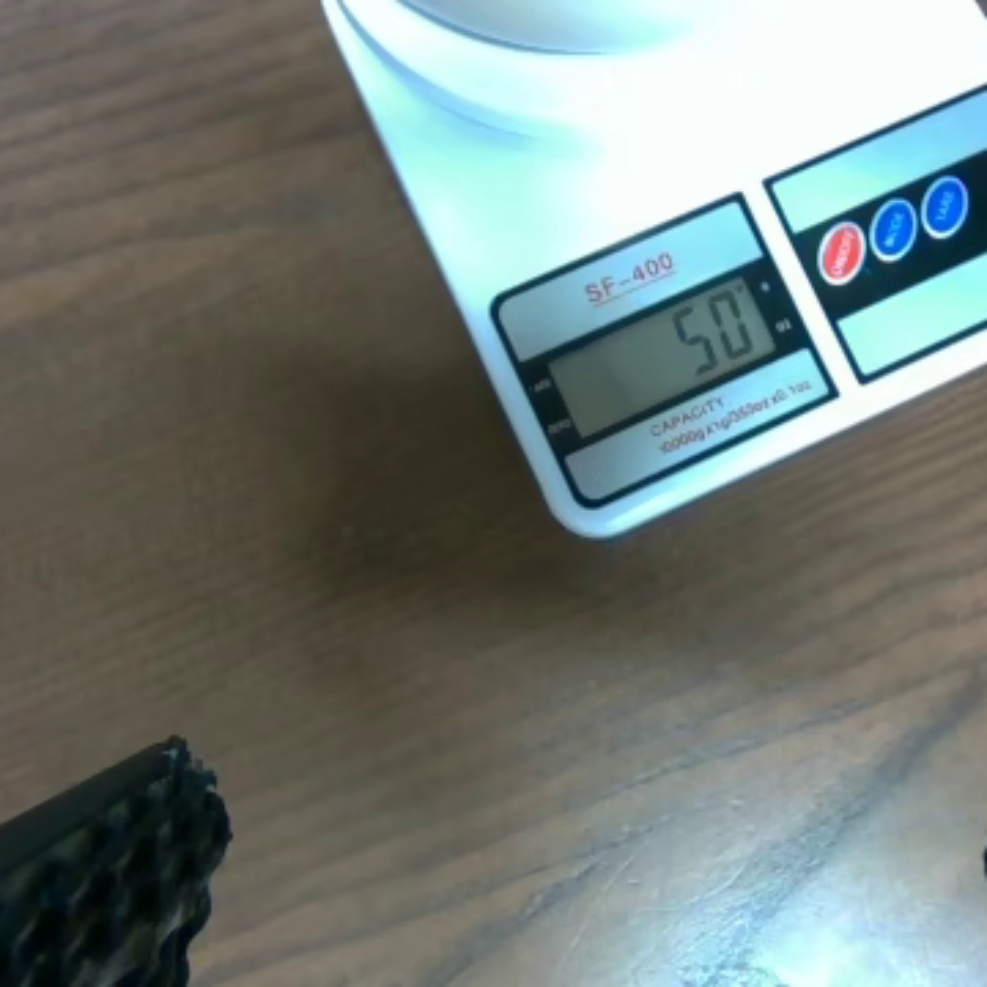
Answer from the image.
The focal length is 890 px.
To grasp the display located at (x=689, y=344), the gripper must open about 0.020 m.
The scale has a depth from the camera of 0.216 m.
The overall length of the display located at (x=689, y=344) works out to 0.051 m.
